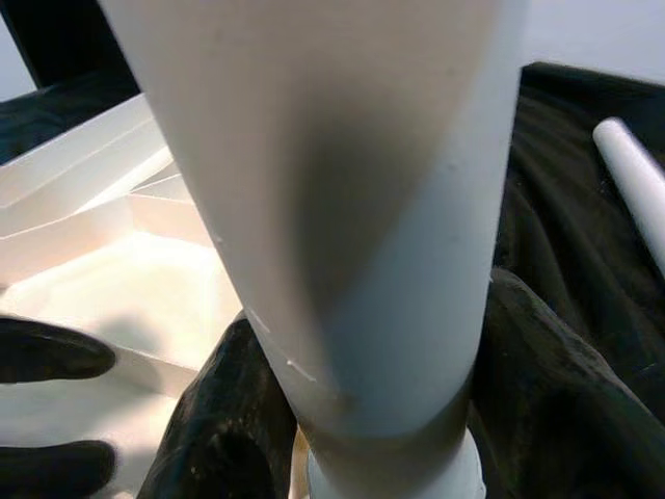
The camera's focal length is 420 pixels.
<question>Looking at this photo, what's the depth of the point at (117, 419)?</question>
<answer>21 cm.</answer>
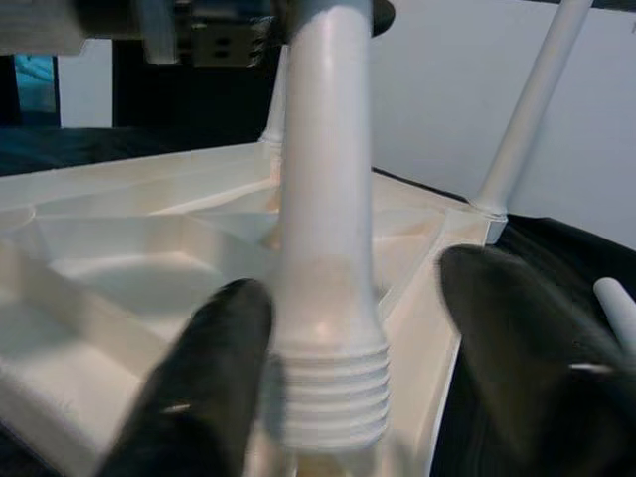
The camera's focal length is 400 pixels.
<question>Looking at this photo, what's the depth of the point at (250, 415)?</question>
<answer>7 cm.</answer>
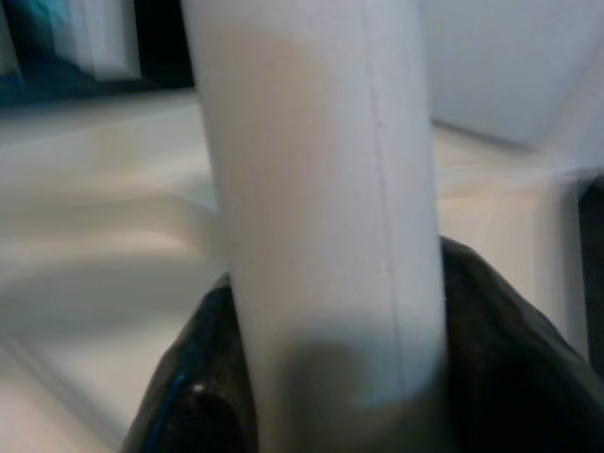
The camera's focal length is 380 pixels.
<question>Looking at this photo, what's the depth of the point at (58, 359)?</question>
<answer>15 cm.</answer>
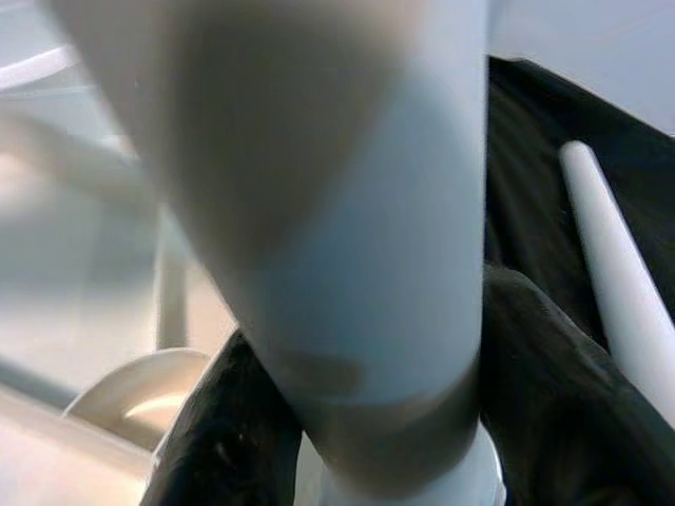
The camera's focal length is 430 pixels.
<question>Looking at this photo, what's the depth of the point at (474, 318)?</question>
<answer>6 cm.</answer>
